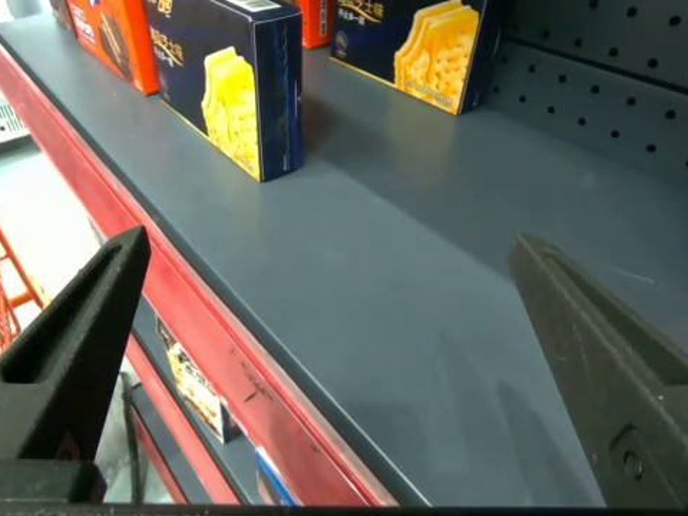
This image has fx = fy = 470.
> Between the point at (185, 46) and the point at (321, 165), what's the distance (meters)? Round it. Just the number.
0.13
> what's the real distance the point at (108, 121) to the point at (456, 82)
Give it in meters. Round it. Just the number.
0.29
> Along the viewing direction, how far away is the point at (280, 303) (meters)? Round it. Just the number.
0.26
> Is the point at (321, 165) more distant from the camera than 0.65 m? True or false?
False
